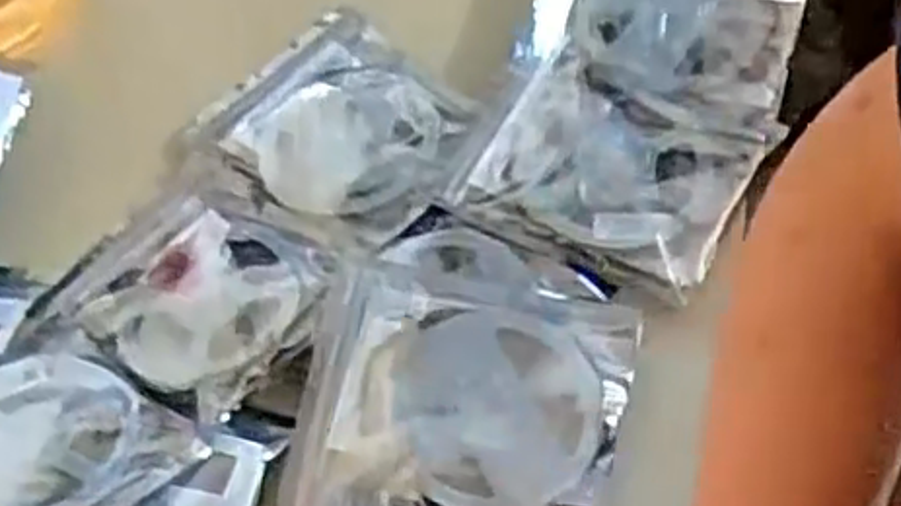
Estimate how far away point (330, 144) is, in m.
0.640
